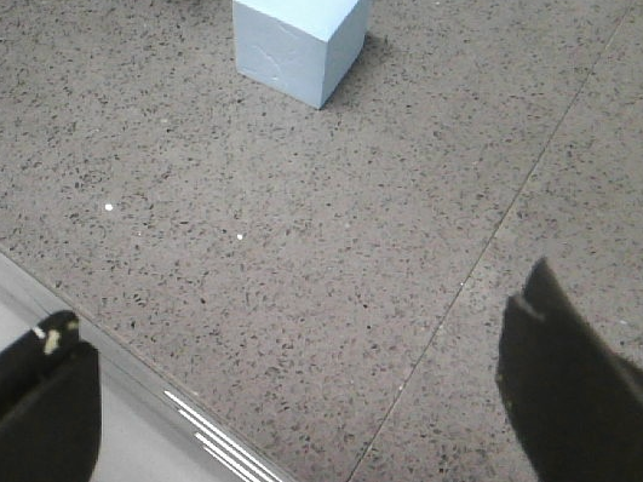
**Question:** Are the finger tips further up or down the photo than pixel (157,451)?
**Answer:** In the photo, the finger tips appear further up.

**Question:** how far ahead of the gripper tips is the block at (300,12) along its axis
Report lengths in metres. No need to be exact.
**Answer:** 0.23 m more.

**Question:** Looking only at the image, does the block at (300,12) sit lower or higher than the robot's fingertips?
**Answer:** In the image, the block at (300,12) appears higher than the robot's fingertips.

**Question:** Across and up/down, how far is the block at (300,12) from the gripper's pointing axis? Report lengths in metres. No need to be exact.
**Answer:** Move 0.01 m right and 0.05 m up.

